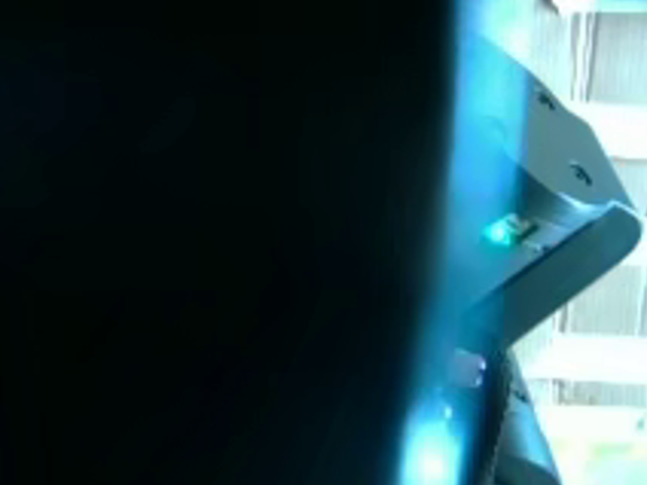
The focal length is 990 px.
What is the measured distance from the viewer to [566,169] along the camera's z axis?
0.25 m

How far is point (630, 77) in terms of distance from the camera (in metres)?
1.11

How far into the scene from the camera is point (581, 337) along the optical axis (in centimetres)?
117.8

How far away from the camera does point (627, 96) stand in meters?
1.11

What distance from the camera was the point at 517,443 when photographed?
0.30 m

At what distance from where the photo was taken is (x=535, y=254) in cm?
26.1

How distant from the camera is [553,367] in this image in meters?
1.18

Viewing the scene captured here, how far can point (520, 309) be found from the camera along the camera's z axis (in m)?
0.27
